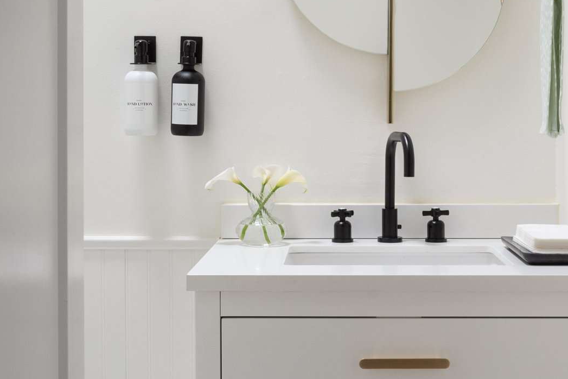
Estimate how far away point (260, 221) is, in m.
1.987
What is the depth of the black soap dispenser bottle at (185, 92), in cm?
205.9
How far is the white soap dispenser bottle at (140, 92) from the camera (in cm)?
205.1
